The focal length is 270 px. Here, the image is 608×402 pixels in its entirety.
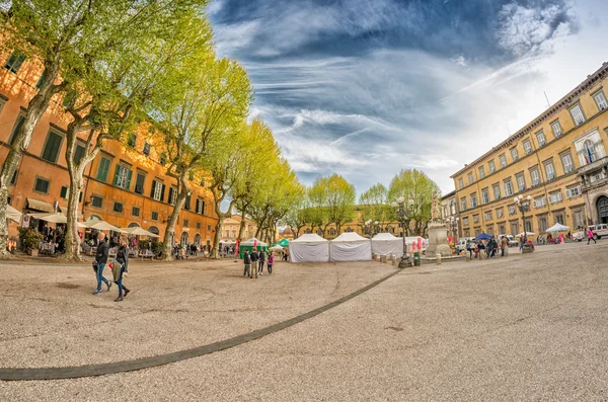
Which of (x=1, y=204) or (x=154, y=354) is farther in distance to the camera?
(x=1, y=204)

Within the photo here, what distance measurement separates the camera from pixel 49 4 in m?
10.4

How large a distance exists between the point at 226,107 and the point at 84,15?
9.05 metres

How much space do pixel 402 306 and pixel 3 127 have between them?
2370 centimetres

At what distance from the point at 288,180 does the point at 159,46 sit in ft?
70.8

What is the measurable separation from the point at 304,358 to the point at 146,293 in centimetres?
624

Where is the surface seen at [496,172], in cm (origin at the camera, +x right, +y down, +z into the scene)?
(3349, -495, 4697)

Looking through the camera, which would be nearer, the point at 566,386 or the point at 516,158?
the point at 566,386

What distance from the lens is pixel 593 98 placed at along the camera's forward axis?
95.9 ft

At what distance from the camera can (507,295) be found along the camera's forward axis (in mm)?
6973

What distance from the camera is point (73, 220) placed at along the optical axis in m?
14.0

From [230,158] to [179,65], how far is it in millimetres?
10910

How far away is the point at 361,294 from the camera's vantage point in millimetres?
8328

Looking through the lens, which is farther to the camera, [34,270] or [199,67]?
[199,67]

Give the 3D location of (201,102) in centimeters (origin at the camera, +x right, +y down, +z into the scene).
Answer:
(-730, -698, 1912)

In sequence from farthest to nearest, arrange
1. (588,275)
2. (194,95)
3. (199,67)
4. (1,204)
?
(194,95), (199,67), (1,204), (588,275)

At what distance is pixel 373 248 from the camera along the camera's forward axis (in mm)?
27125

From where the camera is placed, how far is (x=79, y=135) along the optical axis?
2128cm

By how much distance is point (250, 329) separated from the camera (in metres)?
4.75

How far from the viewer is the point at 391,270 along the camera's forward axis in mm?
15320

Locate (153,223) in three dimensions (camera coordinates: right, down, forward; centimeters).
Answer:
(-1654, 245, 2961)

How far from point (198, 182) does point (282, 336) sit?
36.3 meters

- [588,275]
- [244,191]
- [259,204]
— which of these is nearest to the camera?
[588,275]
